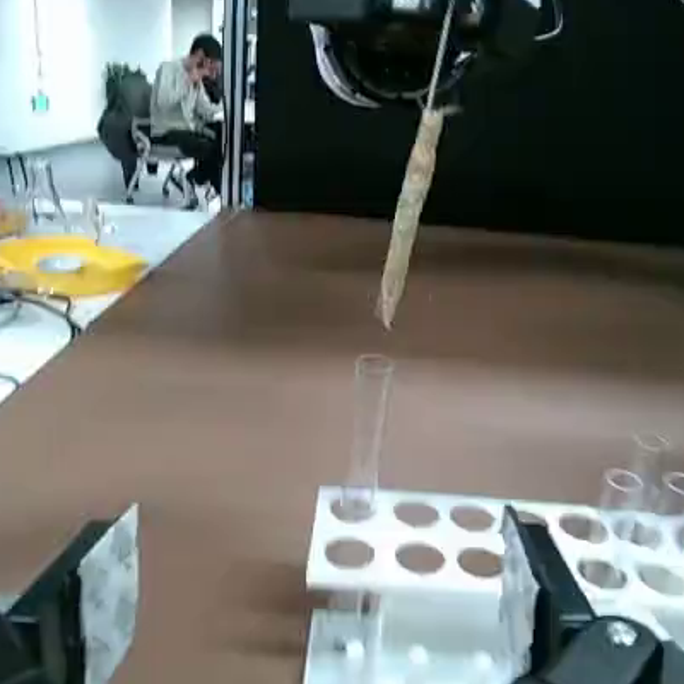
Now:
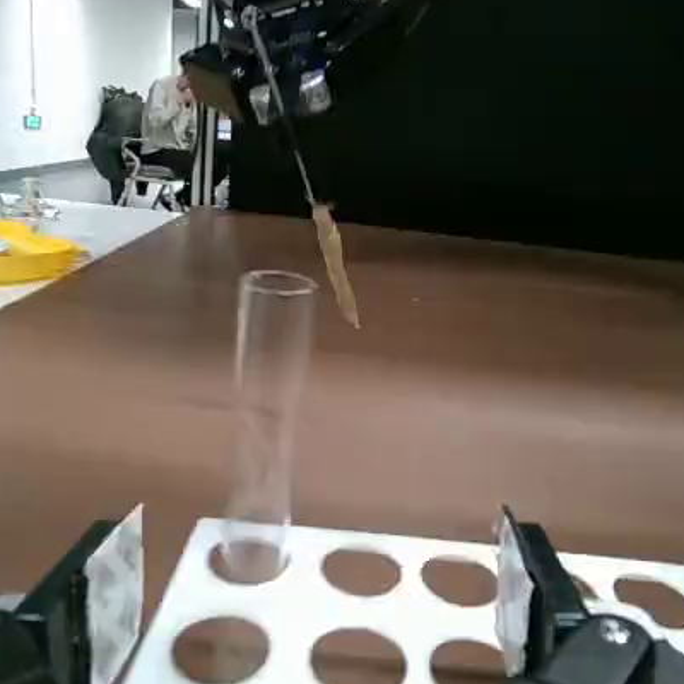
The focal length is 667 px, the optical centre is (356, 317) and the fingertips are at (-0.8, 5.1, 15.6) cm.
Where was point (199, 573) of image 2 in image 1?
[327, 516]
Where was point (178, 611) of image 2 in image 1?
[320, 536]
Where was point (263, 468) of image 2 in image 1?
[364, 457]
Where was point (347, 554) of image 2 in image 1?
[406, 505]
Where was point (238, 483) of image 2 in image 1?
[350, 466]
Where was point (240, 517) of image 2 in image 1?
[351, 484]
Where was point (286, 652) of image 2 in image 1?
[380, 554]
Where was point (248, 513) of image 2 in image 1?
[356, 482]
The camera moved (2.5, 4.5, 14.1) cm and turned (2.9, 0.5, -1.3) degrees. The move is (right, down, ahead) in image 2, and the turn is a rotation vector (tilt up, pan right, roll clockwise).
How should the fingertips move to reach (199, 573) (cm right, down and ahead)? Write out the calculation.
Same point in image 1: (327, 516)
Lens distortion: small
With the camera's turn undone = (327, 516) rotated by (-2.9, -0.5, 1.3) degrees = (316, 553)
Parallax in x = 316 − 199 = 117 px
Pixels from centre = 316 − 356 = -40 px
Depth = (focal length × move right − pixels from centre × move ahead) / parallax = (667 × 2.5 − (-40) × 14.1) / 117 = (1667.5 − (-564)) / 117 = 2231.5 / 117 = 19.1 cm
Right of the camera = (x − centre x) × depth / focal length = (199 − 356) × 19.1 / 667 = -4.5 cm
Down from the camera = (y − centre y) × depth / focal length = (573 − 317) × 19.1 / 667 = 7.3 cm
From the fingertips = (right, down, depth) − fingertips = (-4.5, 7.3, 19.1) − (-0.8, 5.1, 15.6) = (-3.7, 2.2, 3.5) cm
Between the fingers? no
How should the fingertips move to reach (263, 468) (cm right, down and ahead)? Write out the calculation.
Same point in image 1: (364, 457)
Lens distortion: small
With the camera's turn undone = (364, 457) rotated by (-2.9, -0.5, 1.3) degrees = (355, 493)
Parallax in x = 355 − 263 = 92 px
Pixels from centre = 355 − 356 = -1 px
Depth = (focal length × move right − pixels from centre × move ahead) / parallax = (667 × 2.5 − (-1) × 14.1) / 92 = (1667.5 − (-14.1)) / 92 = 1681.6 / 92 = 18.3 cm
Right of the camera = (x − centre x) × depth / focal length = (263 − 356) × 18.3 / 667 = -2.6 cm
Down from the camera = (y − centre y) × depth / focal length = (468 − 317) × 18.3 / 667 = 4.1 cm
From the fingertips = (right, down, depth) − fingertips = (-2.6, 4.1, 18.3) − (-0.8, 5.1, 15.6) = (-1.8, -1.0, 2.7) cm
Between the fingers? no
